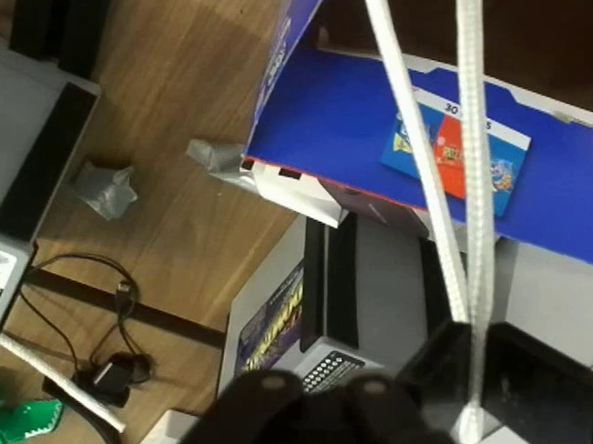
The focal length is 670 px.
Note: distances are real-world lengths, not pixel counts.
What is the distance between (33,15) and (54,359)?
1.587ft

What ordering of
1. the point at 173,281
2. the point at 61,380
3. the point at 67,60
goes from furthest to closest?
the point at 61,380 > the point at 173,281 > the point at 67,60

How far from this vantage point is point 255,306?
2.285ft

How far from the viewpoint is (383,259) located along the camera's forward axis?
60.7 cm

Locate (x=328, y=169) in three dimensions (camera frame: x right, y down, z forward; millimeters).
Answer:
(18, -28, 367)

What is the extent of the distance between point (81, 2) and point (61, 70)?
0.224ft

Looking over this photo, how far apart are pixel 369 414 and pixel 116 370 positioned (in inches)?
31.72

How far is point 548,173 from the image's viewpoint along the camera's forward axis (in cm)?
38.7

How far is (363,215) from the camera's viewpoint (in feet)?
2.012

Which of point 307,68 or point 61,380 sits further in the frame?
point 61,380

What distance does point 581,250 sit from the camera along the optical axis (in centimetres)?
38.4

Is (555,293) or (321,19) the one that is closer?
(321,19)

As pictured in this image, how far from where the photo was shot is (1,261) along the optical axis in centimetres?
46.2

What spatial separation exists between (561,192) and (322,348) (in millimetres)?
218

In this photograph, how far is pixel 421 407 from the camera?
12.2 centimetres

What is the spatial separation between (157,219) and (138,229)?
26 millimetres

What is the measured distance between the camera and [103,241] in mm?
736

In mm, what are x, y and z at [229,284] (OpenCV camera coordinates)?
(-76, 73, 774)

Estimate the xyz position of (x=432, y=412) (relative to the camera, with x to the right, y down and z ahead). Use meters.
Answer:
(0.024, 0.034, 0.115)

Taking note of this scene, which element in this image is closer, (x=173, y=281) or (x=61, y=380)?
(x=173, y=281)

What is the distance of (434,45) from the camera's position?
54.5 cm

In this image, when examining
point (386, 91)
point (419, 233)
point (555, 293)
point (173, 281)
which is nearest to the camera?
point (386, 91)

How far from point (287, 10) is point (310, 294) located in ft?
0.855
